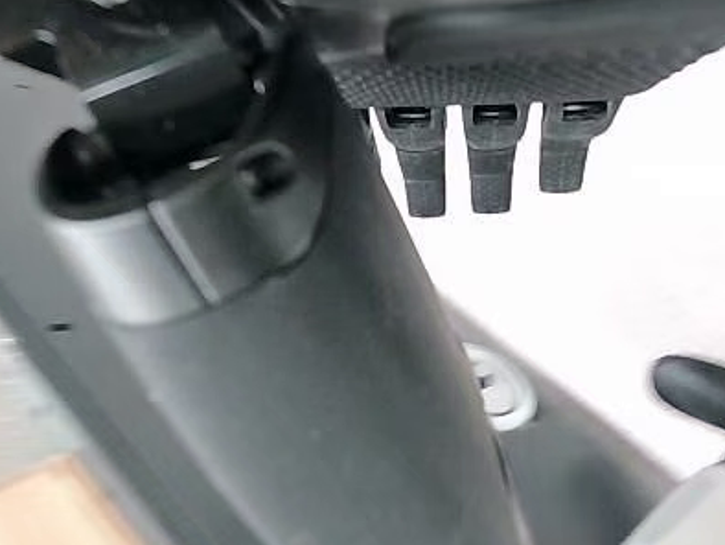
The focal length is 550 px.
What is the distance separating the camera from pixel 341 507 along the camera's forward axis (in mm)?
72

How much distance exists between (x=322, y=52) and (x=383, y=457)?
4.9cm

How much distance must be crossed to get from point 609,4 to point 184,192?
0.140 feet

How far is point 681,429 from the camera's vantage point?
0.55m

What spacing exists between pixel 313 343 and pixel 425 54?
0.113 feet

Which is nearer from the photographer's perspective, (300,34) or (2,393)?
(300,34)

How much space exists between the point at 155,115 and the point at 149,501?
0.42 meters

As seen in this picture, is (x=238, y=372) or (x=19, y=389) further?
(x=19, y=389)

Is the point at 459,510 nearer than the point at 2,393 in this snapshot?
Yes

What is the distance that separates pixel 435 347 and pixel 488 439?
0.02 meters

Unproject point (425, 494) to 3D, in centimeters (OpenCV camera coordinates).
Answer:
(0.9, 3.0, 7.6)

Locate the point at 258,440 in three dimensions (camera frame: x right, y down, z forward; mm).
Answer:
(-12, 19, 66)

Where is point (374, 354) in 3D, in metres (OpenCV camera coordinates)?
(0.001, 0.010, 0.067)

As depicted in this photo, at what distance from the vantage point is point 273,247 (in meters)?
0.06

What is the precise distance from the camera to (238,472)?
0.226 ft

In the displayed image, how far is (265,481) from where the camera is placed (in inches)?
2.72

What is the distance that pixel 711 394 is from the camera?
1.666 feet

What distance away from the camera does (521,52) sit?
0.06 metres

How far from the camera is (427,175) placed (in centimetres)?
16.1

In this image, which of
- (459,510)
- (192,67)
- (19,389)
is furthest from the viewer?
(19,389)

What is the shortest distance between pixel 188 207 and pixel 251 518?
0.04m

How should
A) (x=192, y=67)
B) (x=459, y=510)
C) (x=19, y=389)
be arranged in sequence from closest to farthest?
1. (x=192, y=67)
2. (x=459, y=510)
3. (x=19, y=389)

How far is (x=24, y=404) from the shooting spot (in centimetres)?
45.3
